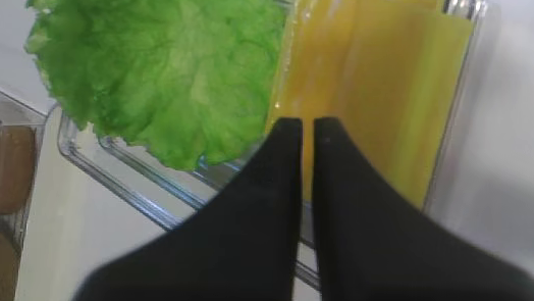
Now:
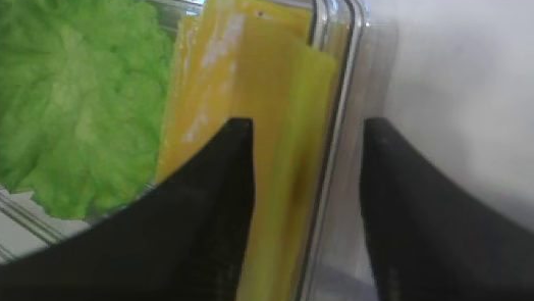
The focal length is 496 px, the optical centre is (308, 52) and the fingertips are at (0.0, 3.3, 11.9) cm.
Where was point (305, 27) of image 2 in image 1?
[438, 0]
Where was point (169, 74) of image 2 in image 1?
[280, 45]
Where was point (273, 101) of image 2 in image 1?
[395, 75]
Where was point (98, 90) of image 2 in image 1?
[212, 57]
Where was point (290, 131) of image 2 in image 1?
[417, 101]
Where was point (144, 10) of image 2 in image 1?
out of view
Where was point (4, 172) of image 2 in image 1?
[124, 126]
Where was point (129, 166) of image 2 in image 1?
[238, 126]
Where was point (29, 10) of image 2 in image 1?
out of view
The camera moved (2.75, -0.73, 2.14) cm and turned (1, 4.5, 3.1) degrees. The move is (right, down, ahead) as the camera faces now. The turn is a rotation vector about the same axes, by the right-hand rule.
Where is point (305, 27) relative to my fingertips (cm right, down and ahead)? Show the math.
Match in image 1: (438, 0)
Lens distortion: small
Corrected for the turn = (438, 0) rotated by (-1, -4.5, -3.1) degrees = (394, 4)
Shift in x = 394 - 305 = 89 px
Pixels from centre = 394 - 308 = 86 px
Depth = (focal length × move right - pixels from centre × move ahead) / shift = (496 × 2.75 - 86 × 2.14) / 89 = (1364 - 184.04) / 89 = 1179.96 / 89 = 13.3 cm
Right of the camera = (x - centre x) × depth / focal length = (305 - 308) × 13.3 / 496 = -0.1 cm
Down from the camera = (y - centre y) × depth / focal length = (27 - 52) × 13.3 / 496 = -0.7 cm
From the fingertips = (right, down, depth) - fingertips = (-0.1, -0.7, 13.3) - (0.0, 3.3, 11.9) = (-0.1, -4.0, 1.4) cm
Between the fingers? no
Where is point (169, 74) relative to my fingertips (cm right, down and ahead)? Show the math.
Match in image 1: (280, 45)
Lens distortion: small
Corrected for the turn = (280, 45) rotated by (-1, -4.5, -3.1) degrees = (241, 56)
Shift in x = 241 - 169 = 72 px
Pixels from centre = 241 - 308 = -67 px
Depth = (focal length × move right - pixels from centre × move ahead) / shift = (496 × 2.75 - (-67) × 2.14) / 72 = (1364 - (-143.38)) / 72 = 1507.38 / 72 = 20.9 cm
Right of the camera = (x - centre x) × depth / focal length = (169 - 308) × 20.9 / 496 = -5.9 cm
Down from the camera = (y - centre y) × depth / focal length = (74 - 52) × 20.9 / 496 = 0.9 cm
From the fingertips = (right, down, depth) - fingertips = (-5.9, 0.9, 20.9) - (0.0, 3.3, 11.9) = (-5.9, -2.4, 9.0) cm
Between the fingers? no
